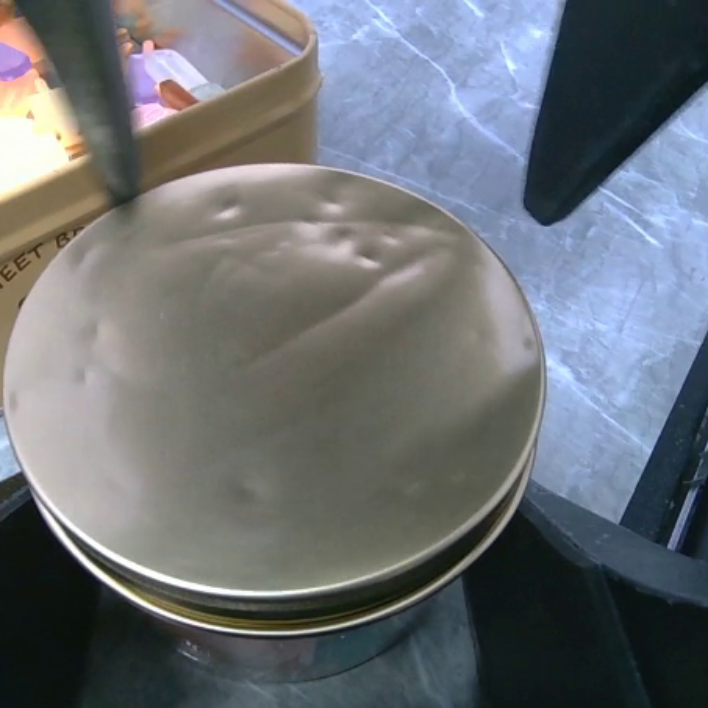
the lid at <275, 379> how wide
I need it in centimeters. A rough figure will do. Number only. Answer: 8
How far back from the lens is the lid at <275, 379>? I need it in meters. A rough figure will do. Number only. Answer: 0.09
